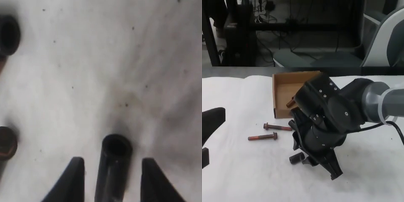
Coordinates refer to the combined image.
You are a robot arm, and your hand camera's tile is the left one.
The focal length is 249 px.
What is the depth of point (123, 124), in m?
0.134
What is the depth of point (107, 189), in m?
0.138
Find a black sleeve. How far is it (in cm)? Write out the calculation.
Pixel: (112, 175)
Opposite edges: (98, 173), (126, 177)
Span in the image = √((126 - 98)² + (177 - 173)²) = 28 px
Actual span ≈ 1.6 cm
Distance = focal length · actual span / span in the image = 249 · 1.6 / 28 = 14.2 cm
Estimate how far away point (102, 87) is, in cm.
13.0
